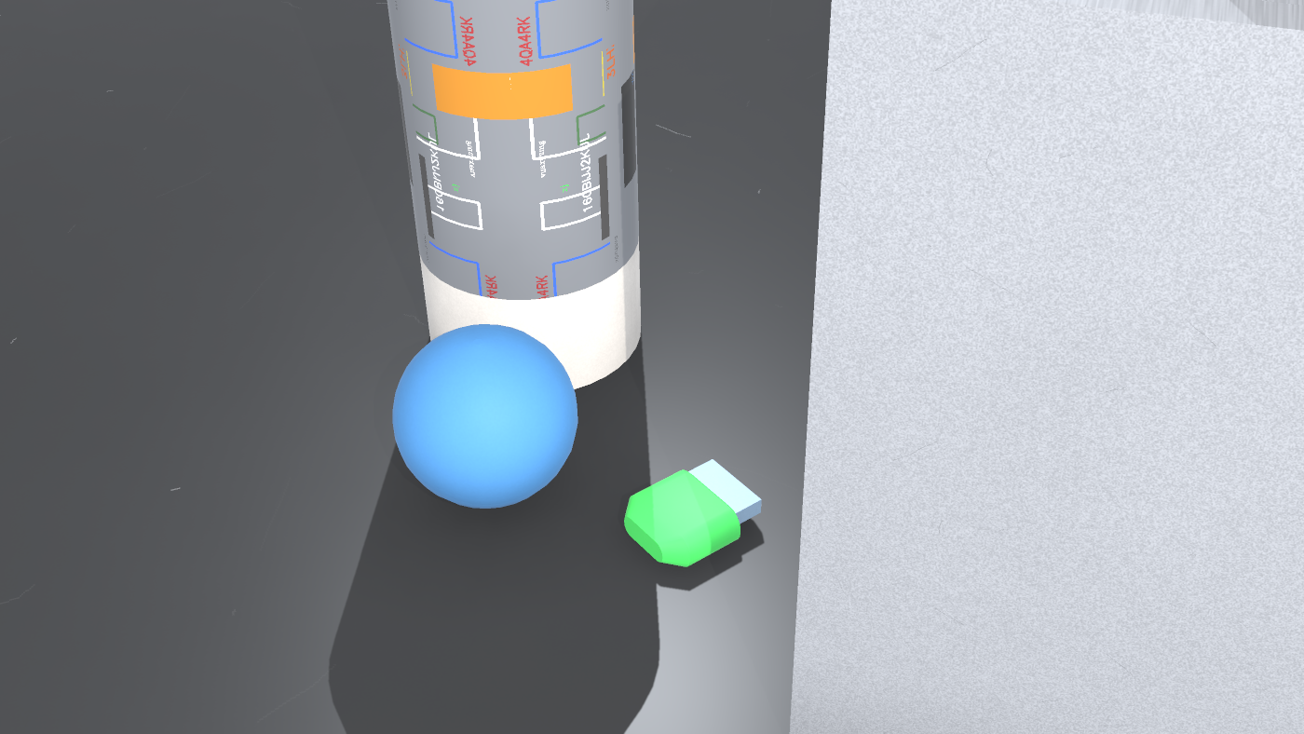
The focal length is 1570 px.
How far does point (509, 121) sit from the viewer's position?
0.472 metres

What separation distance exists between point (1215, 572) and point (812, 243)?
295mm

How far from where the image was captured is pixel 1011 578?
355 millimetres

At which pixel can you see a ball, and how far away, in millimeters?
(484, 415), 455 millimeters

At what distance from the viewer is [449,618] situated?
454 millimetres

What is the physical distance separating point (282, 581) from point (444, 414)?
7.2cm

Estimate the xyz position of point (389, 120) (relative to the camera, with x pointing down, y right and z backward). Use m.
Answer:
(-0.109, -0.116, -0.694)

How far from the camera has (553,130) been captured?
1.565 feet

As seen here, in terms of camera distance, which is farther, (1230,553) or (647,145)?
(647,145)

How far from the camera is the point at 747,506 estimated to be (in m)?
0.475

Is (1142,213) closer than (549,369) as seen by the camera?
Yes

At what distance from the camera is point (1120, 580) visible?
0.345 meters

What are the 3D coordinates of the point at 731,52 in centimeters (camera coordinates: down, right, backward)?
(-14.9, 3.8, -74.1)

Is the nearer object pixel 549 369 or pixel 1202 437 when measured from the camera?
pixel 1202 437

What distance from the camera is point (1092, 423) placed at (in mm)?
323

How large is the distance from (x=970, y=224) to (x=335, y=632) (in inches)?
9.29

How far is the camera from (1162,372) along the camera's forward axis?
0.310m

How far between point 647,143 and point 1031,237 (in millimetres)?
386
